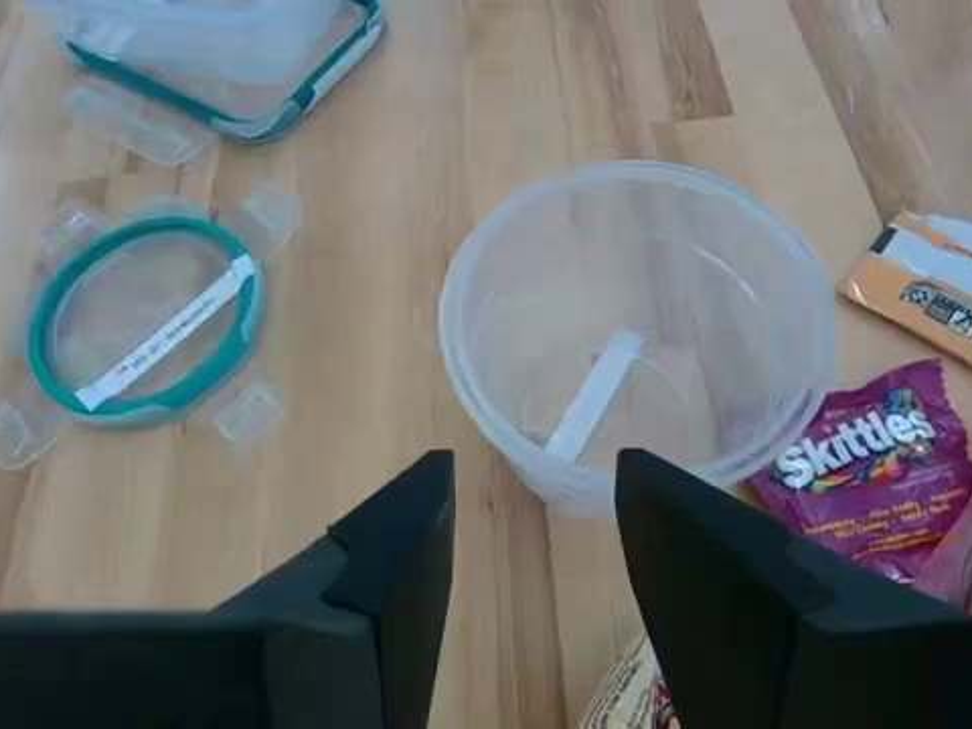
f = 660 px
**What's the distance from the claw tips to the large round container at column 596, row 345, in inches?**
6.5 inches

**Along the gripper's forward direction, how far do the fingertips have left to the purple packet, in inches?**
4.3 inches

**With respect to the gripper, is the purple packet located on the left or on the right?**
right

